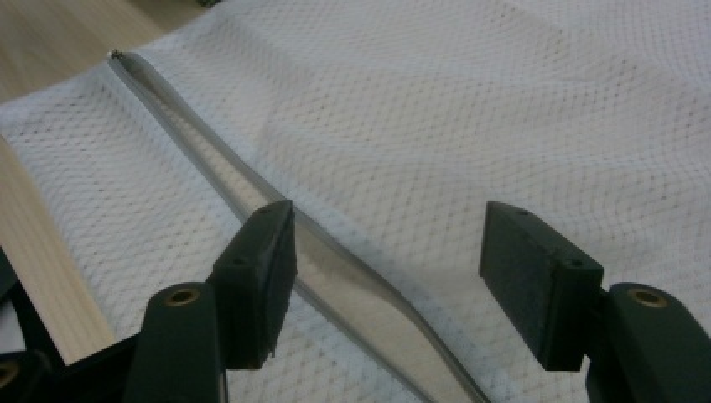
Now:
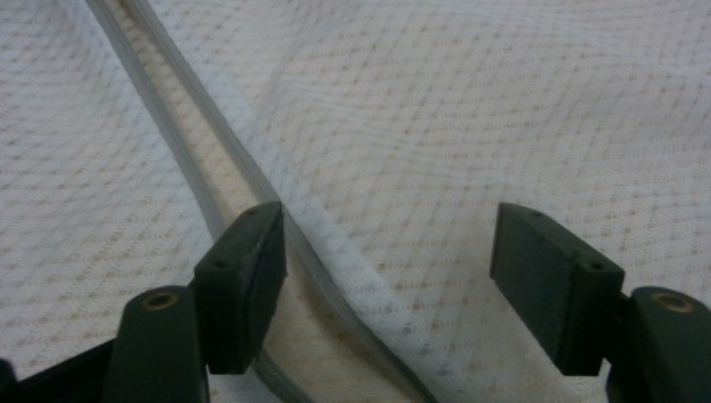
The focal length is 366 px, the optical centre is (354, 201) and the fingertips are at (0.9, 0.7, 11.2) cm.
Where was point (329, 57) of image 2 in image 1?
[299, 107]
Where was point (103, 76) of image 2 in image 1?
[147, 135]
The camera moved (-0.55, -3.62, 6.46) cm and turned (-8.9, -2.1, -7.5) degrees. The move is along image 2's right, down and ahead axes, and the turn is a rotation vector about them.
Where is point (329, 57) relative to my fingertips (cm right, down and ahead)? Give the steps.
Same point in image 1: (299, 107)
Lens distortion: small
Without the rotation = (299, 107) rotated by (8.9, 2.1, 7.5) degrees = (327, 38)
Shift in y = 38 - 57 = -19 px
Pixels from centre = 38 - 201 = -163 px
Depth = (focal length · move down - pixels from centre · move ahead) / shift = (366 · (-3.62) - (-163) · 6.46) / (-19) = (-1324.92 - (-1052.98)) / (-19) = -271.94 / (-19) = 14.3 cm
Right of the camera = (x - centre x) · depth / focal length = (329 - 354) · 14.3 / 366 = -1.0 cm
Down from the camera = (y - centre y) · depth / focal length = (57 - 201) · 14.3 / 366 = -5.6 cm
From the fingertips = (right, down, depth) - fingertips = (-1.0, -5.6, 14.3) - (0.9, 0.7, 11.2) = (-1.9, -6.3, 3.1) cm
Would the fingertips close on that exact spot? no
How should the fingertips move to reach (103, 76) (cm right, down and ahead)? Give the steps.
Same point in image 1: (147, 135)
Lens distortion: small
Without the rotation = (147, 135) rotated by (8.9, 2.1, 7.5) degrees = (170, 49)
Shift in x = 170 - 103 = 67 px
Pixels from centre = 170 - 354 = -184 px
Depth = (focal length · move right - pixels from centre · move ahead) / shift = (366 · (-0.55) - (-184) · 6.46) / 67 = (-201.3 - (-1188.64)) / 67 = 987.34 / 67 = 14.7 cm
Right of the camera ≈ -10.2 cm
Down from the camera ≈ -5.1 cm
From the fingertips = (right, down, depth) - fingertips = (-10.2, -5.1, 14.7) - (0.9, 0.7, 11.2) = (-11.1, -5.8, 3.5) cm
Would the fingertips close on that exact spot? no
